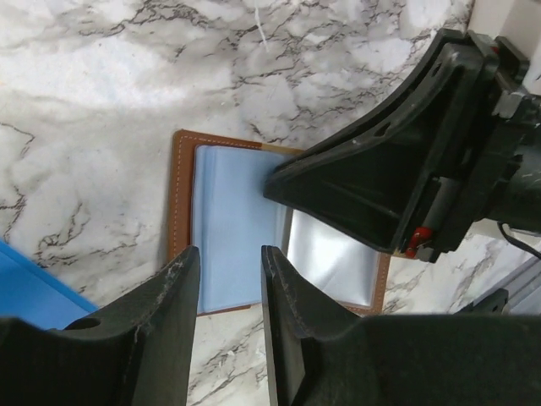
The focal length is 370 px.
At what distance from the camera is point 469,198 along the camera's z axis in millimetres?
160

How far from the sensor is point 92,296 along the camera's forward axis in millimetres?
178

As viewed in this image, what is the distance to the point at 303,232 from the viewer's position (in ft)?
0.85

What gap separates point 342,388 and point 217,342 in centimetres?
20.7

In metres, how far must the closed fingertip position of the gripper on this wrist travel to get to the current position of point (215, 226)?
0.07

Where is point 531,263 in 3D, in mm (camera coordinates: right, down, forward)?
(414, 96, 598)

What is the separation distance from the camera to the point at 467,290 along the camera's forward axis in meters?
0.47

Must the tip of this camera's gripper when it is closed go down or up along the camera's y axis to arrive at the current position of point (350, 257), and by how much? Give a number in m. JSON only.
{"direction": "down", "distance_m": 0.022}

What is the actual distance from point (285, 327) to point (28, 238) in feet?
0.46

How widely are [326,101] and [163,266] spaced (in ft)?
0.52

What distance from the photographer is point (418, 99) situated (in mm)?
157

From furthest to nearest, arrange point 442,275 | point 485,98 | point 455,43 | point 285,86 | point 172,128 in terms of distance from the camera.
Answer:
point 442,275
point 285,86
point 172,128
point 455,43
point 485,98

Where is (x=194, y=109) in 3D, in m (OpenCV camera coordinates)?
(-0.042, -0.051, 0.199)

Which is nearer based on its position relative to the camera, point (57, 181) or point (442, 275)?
point (57, 181)

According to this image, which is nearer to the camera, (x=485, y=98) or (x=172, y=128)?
(x=485, y=98)

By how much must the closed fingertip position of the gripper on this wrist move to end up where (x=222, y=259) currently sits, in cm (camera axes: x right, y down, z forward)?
(-1.3, 1.3, 7.1)

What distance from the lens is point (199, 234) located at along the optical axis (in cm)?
20.8

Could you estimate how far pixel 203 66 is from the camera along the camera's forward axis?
198mm

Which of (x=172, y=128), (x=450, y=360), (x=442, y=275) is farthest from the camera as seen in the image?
(x=442, y=275)

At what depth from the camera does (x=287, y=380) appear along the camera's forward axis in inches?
2.55

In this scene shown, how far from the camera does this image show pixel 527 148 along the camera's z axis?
0.16 m

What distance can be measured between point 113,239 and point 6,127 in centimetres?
6.9

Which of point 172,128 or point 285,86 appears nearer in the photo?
point 172,128

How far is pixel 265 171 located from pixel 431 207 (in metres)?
0.10

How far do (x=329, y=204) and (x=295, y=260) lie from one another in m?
0.07

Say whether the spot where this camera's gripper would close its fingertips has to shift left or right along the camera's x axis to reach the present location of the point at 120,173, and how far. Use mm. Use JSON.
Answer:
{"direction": "left", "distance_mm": 59}

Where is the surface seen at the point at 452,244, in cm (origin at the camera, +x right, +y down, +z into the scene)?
(8.5, 2.0, 17.5)
